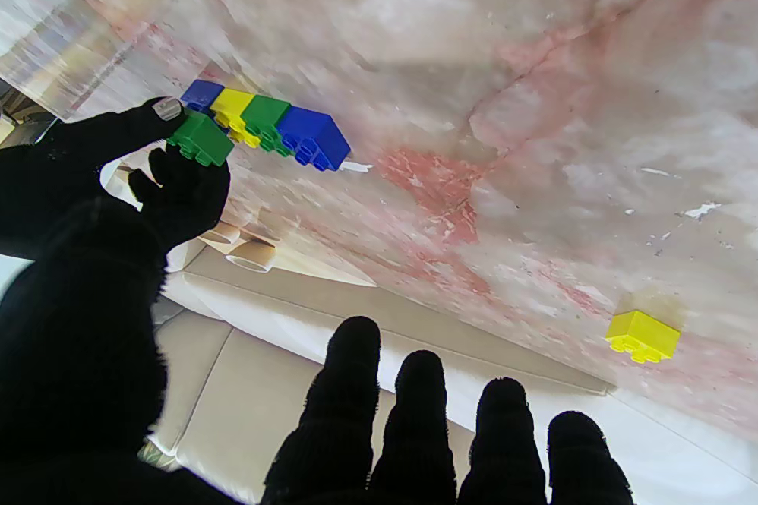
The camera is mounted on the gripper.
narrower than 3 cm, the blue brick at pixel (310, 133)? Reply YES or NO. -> NO
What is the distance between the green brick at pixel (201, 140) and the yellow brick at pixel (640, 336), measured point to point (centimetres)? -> about 31.2 cm
